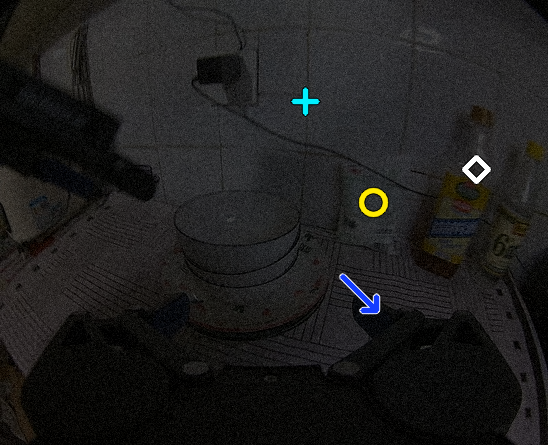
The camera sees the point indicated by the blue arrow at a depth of 10.1 centimeters.
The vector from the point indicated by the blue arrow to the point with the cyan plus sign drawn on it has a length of 33.0 centimeters.
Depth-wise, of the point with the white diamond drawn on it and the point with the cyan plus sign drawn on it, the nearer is the point with the white diamond drawn on it.
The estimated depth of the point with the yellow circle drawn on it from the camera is 34.0 centimeters.
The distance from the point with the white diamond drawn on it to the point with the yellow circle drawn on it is 16.4 centimeters.
